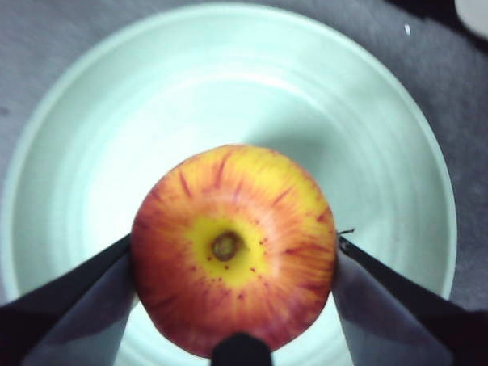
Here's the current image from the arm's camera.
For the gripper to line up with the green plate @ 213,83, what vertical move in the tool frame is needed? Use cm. 4.7 centimetres up
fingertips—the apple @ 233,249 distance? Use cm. 2.6 centimetres
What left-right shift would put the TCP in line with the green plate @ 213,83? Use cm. 1.1 centimetres left
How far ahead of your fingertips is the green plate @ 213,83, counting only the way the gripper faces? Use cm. 7.2 centimetres
